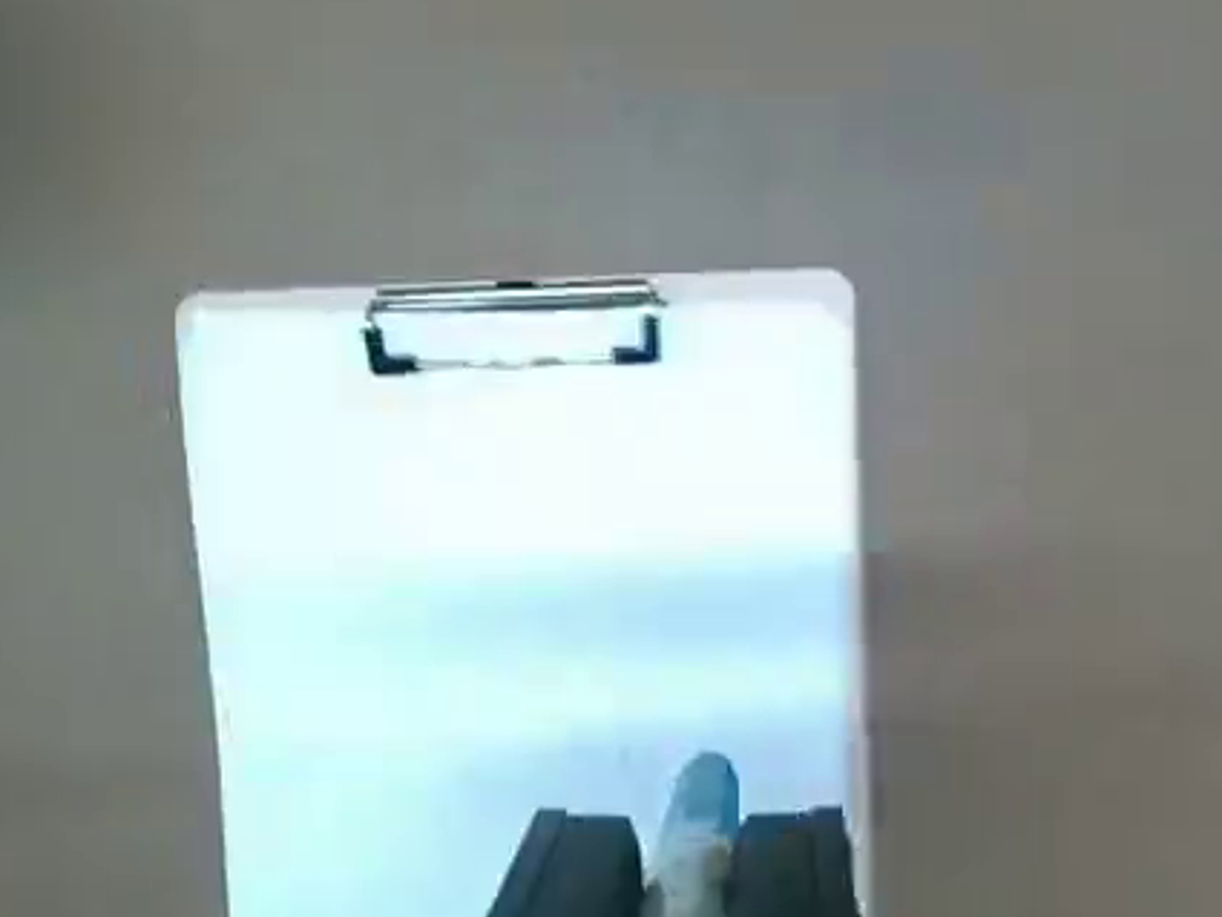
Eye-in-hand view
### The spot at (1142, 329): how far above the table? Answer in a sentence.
Measured up from the table, the spot at (1142, 329) is at 0.0 inches.

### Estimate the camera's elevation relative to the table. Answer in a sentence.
The camera is 14.9 inches above the table.

